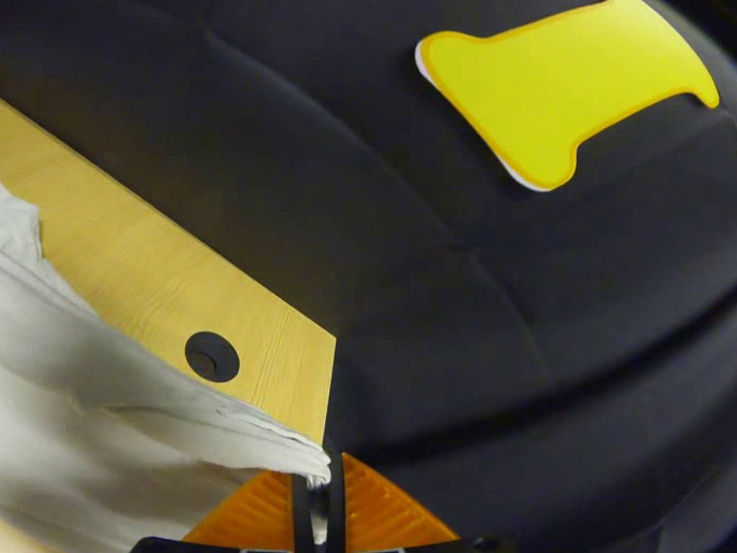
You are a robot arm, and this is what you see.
Operator: closer to camera: the surface at (449, 458) or the surface at (441, 129)?
A. the surface at (449, 458) B. the surface at (441, 129)
Robot: B
Operator: I'd like to know the distance between the surface at (522, 91) and the surface at (383, 455).
A. 48cm B. 21cm C. 32cm
Robot: A
Operator: Of the surface at (383, 455) and the surface at (331, 190), which one is farther from the camera?
A. the surface at (383, 455) B. the surface at (331, 190)
Robot: A
Operator: Please tell me the depth of the surface at (371, 323) as seen from the camera.
A. 101cm B. 169cm C. 36cm D. 60cm
Robot: C
Operator: Which of the surface at (434, 168) and the surface at (522, 91) is the camera farther from?
A. the surface at (434, 168) B. the surface at (522, 91)
Robot: A
Operator: Please give distance of the surface at (371, 323) from the surface at (441, 129).
A. 23cm B. 15cm
Robot: A
Operator: Please compute the straight-line distance between the surface at (331, 190) and the surface at (449, 458).
A. 22cm B. 38cm
Robot: B
